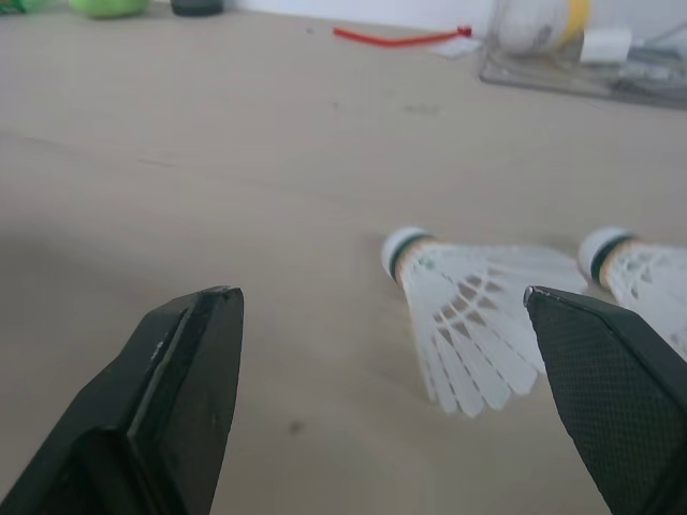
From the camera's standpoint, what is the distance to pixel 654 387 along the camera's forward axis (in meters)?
0.060

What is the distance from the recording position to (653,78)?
1.224ft

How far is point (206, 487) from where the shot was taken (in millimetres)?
68

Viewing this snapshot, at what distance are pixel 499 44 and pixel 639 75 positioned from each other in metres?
0.127

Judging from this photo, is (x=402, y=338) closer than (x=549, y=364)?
No

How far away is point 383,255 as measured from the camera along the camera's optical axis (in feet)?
0.587

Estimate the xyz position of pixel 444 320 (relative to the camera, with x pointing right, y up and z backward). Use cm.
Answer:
(3.7, -2.3, -15.7)

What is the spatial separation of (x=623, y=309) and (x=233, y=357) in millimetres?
76

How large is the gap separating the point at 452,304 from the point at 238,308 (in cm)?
9.3

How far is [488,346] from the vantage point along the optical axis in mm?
148

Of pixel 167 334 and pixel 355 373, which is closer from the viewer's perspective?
pixel 167 334

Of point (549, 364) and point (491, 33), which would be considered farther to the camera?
point (491, 33)

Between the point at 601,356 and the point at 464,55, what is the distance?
1.410 ft

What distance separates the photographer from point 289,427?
0.364ft

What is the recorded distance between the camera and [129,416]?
0.178 feet

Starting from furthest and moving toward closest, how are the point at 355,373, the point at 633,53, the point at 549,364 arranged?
the point at 633,53
the point at 355,373
the point at 549,364

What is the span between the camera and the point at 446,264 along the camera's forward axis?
169 millimetres

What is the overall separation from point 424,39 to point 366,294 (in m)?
0.406

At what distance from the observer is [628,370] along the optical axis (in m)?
0.066

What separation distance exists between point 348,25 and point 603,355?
20.91 inches

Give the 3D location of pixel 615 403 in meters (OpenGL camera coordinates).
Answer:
(0.044, -0.024, -0.069)

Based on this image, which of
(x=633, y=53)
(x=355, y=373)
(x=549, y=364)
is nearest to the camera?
(x=549, y=364)

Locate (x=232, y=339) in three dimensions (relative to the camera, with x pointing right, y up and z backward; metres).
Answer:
(-0.023, -0.017, -0.088)
